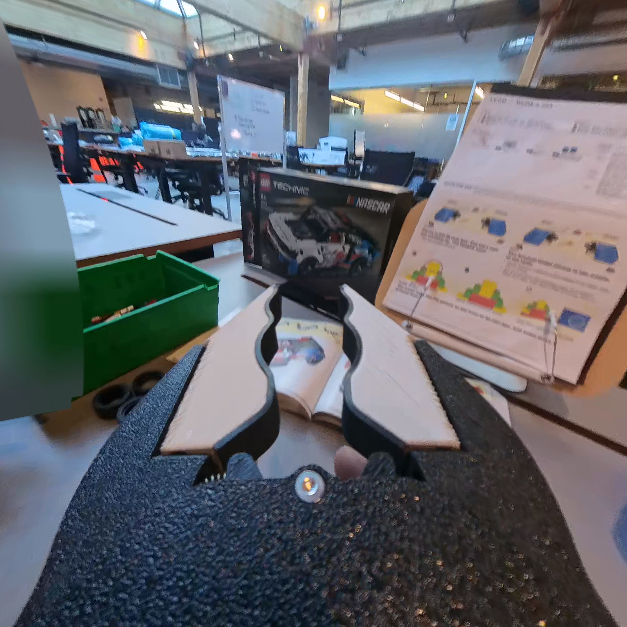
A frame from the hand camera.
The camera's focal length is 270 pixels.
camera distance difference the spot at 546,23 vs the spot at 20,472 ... 377.8 centimetres
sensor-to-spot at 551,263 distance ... 38.9 centimetres
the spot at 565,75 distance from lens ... 466.1 centimetres
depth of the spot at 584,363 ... 36.5 centimetres
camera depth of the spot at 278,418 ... 8.1 centimetres
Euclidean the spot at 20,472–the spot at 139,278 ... 37.2 centimetres
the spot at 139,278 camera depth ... 56.1 centimetres
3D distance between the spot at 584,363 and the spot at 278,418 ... 47.3 centimetres
